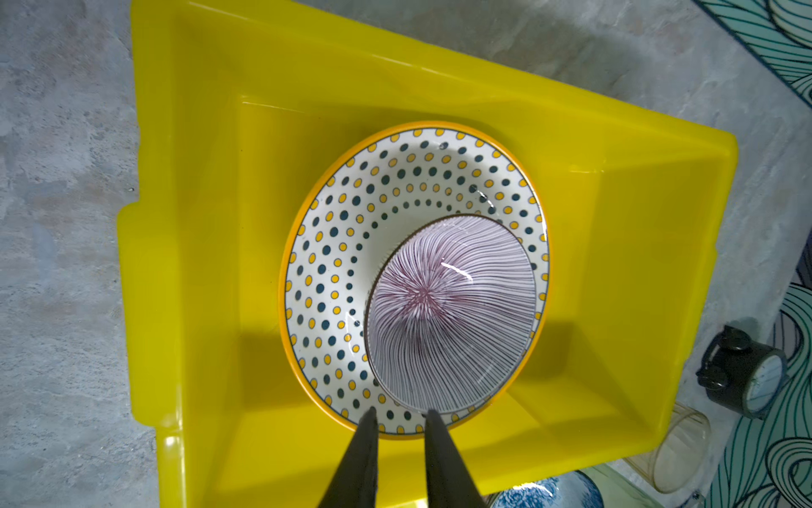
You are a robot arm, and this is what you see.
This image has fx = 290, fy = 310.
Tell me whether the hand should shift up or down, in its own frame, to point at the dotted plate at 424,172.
Go up.

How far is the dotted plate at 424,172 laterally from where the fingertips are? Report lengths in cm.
Just about 2.0 cm to the right.

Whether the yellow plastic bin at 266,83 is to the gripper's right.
Nope

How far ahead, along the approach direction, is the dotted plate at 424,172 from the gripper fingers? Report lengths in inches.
5.6 in more.

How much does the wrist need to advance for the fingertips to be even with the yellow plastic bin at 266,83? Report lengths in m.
0.122 m forward.

